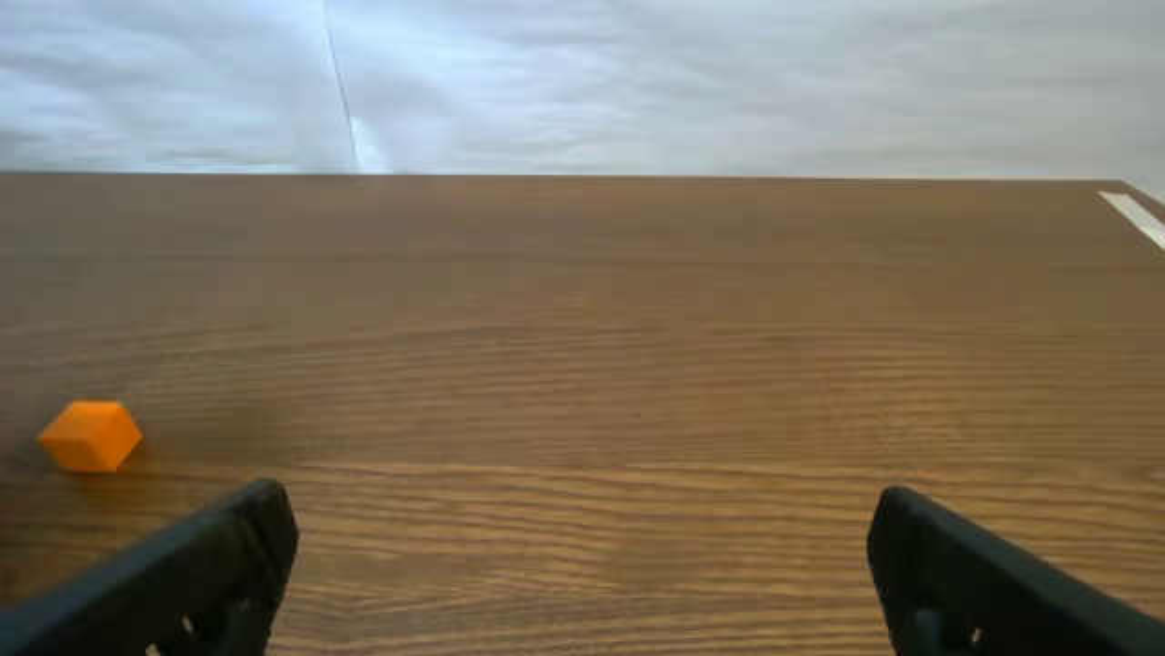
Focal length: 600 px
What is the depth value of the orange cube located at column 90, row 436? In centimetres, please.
The depth is 29.6 cm.

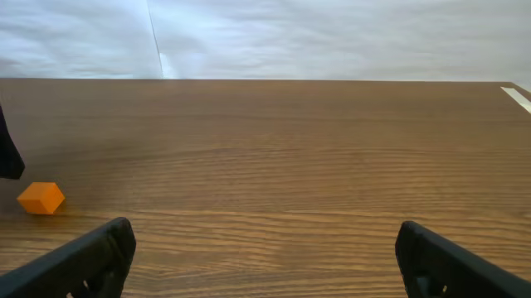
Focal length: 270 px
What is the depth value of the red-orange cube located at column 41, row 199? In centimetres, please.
The depth is 29.6 cm.

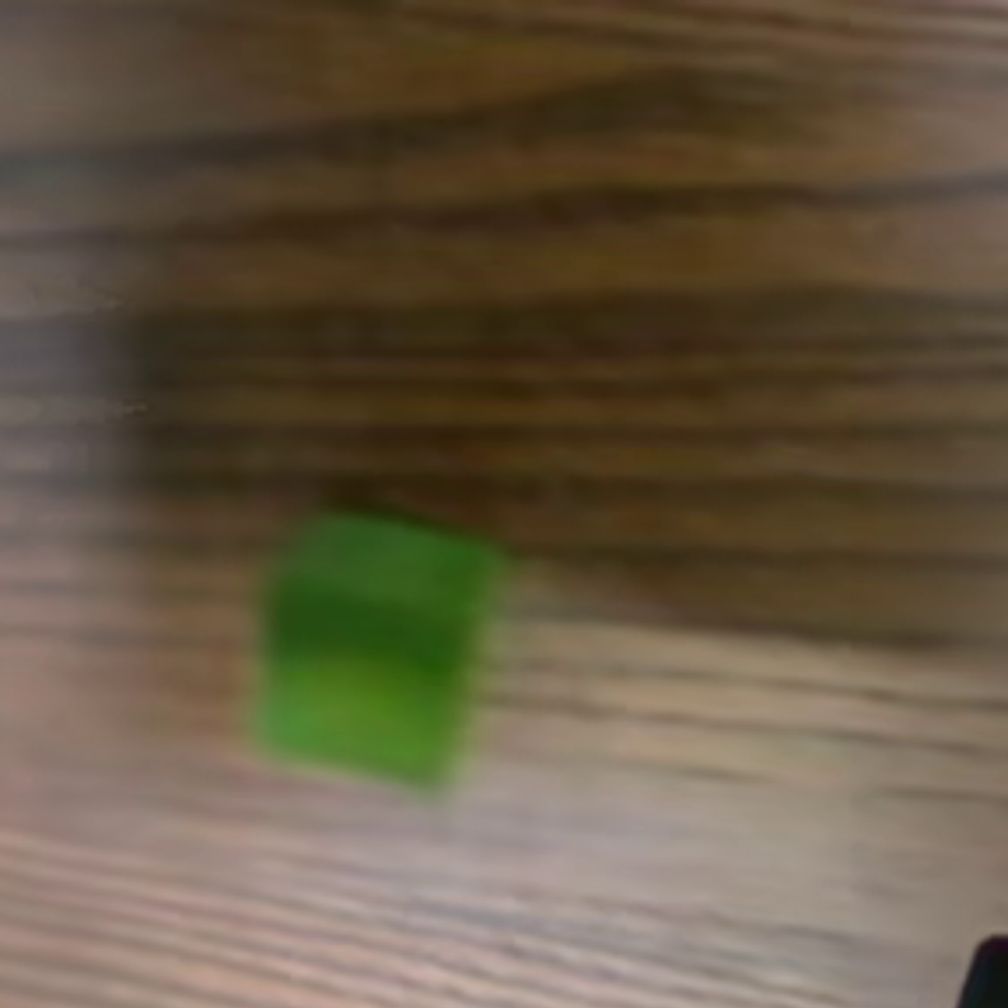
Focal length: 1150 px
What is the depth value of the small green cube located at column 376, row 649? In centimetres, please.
The depth is 14.0 cm.

